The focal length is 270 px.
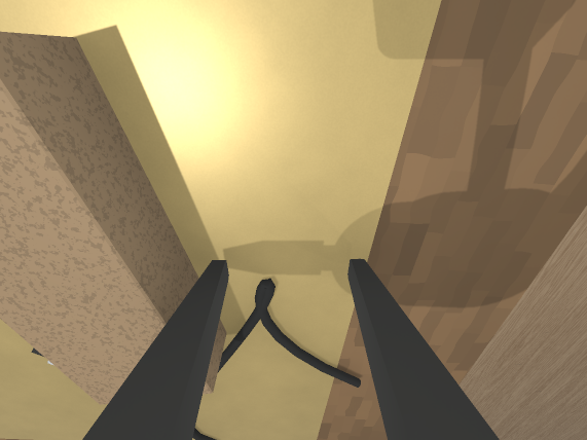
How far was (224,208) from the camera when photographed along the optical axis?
0.448 ft

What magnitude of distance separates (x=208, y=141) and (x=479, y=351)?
0.231m

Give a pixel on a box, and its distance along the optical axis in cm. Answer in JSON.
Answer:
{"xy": [63, 212], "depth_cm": 9.0}

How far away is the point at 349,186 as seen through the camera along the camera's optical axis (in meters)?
0.131

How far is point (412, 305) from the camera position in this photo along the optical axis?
0.573 ft

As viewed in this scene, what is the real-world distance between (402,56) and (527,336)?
2.019 m

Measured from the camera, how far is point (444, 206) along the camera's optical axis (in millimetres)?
138

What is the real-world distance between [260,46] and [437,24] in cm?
6.4

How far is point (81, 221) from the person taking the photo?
3.62 inches

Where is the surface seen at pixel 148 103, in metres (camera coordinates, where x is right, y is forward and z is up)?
(-0.059, 0.112, 0.047)

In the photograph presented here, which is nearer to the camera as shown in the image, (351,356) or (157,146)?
(157,146)

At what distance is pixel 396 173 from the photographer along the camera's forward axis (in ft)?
0.425

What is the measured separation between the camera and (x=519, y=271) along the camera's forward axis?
161mm

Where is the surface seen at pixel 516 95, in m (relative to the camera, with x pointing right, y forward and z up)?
(0.089, 0.113, 0.050)

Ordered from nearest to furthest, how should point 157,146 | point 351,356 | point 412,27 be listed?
point 412,27, point 157,146, point 351,356

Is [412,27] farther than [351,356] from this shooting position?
No

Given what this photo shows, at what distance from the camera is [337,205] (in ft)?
0.447

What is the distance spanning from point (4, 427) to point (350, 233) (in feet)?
1.275
